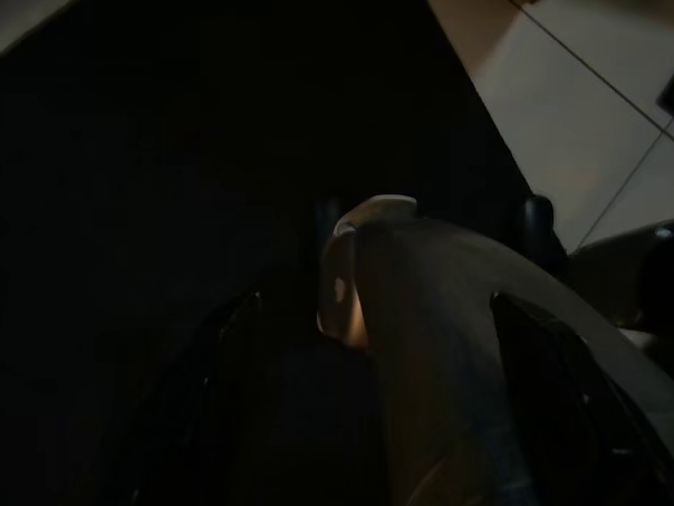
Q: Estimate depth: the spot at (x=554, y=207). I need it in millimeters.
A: 638
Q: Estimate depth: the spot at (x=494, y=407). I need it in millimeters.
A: 104
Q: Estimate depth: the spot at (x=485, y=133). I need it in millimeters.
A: 618
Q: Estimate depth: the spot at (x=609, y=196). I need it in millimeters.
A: 643
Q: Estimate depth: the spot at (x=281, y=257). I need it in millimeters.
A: 580
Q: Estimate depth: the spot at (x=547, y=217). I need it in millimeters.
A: 614
